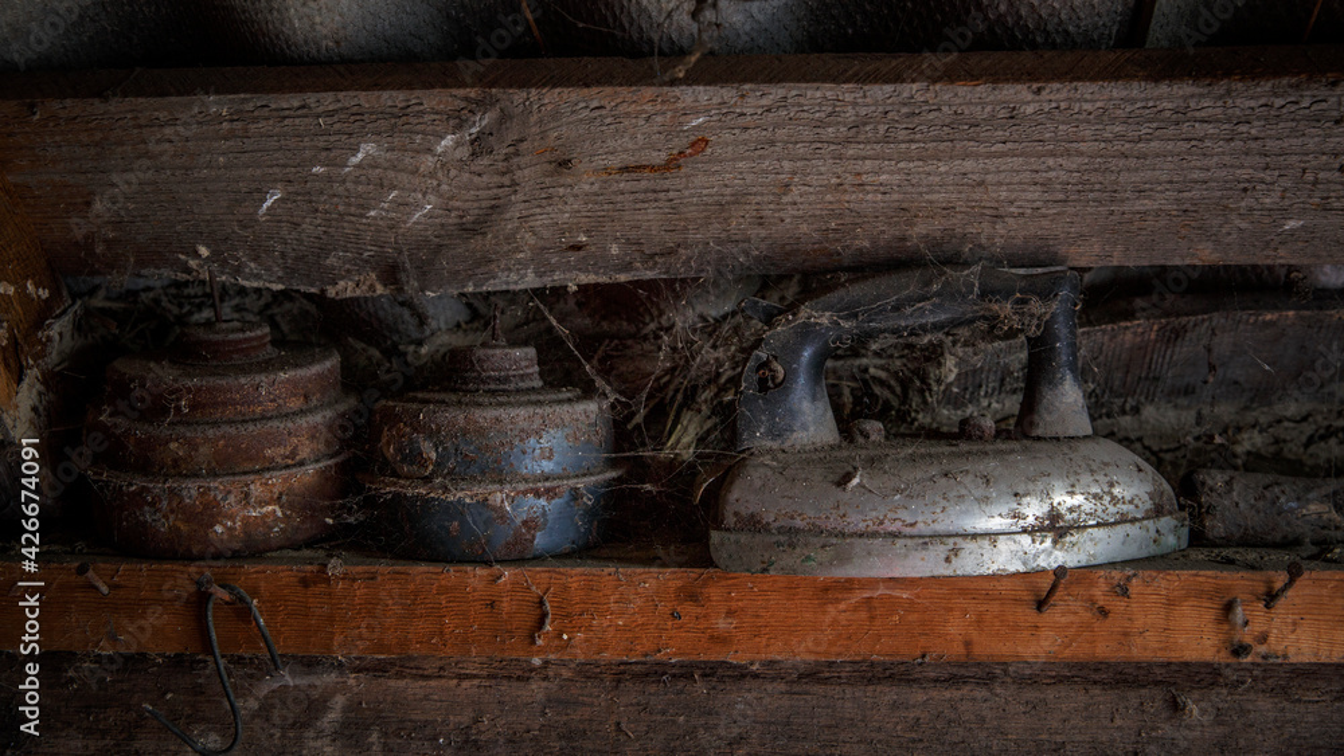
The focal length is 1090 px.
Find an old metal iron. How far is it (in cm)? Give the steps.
Position in the image: (932, 477)
Endpoints: (738, 437), (1165, 481)
Size in the image = √((1165 - 738)² + (481 - 437)²) = 429 px
Physical size ≈ 19.3 cm
Distance = focal length · physical size / size in the image = 1090 · 19.3 / 429 = 49.0 cm
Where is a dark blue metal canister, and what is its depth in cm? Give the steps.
Position in the image: (491, 463)
Endpoints: (364, 480), (609, 453)
Size in the image = √((609 - 364)² + (480 - 453)²) = 246 px
Physical size ≈ 11.3 cm
Distance = focal length · physical size / size in the image = 1090 · 11.3 / 246 = 50.1 cm
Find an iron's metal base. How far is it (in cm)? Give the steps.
Position in the image: (944, 551)
Endpoints: (714, 559), (1186, 543)
Size in the image = √((1186 - 714)² + (559 - 543)²) = 472 px
Physical size ≈ 20.5 cm
Distance = focal length · physical size / size in the image = 1090 · 20.5 / 472 = 47.3 cm
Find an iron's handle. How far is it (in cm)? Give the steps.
Position in the image: (907, 309)
Endpoints: (746, 371), (1077, 325)
Size in the image = √((1077 - 746)² + (371 - 325)²) = 334 px
Physical size ≈ 16.1 cm
Distance = focal length · physical size / size in the image = 1090 · 16.1 / 334 = 52.5 cm
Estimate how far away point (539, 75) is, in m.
0.468
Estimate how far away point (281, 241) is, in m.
0.528
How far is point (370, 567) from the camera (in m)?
0.499
